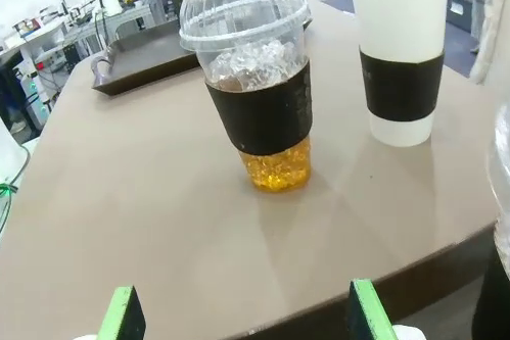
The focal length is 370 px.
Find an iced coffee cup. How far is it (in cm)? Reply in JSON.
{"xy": [242, 18], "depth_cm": 21.1}
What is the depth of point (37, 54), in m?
2.00
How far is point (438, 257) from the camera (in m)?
0.20
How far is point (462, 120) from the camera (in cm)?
35.1
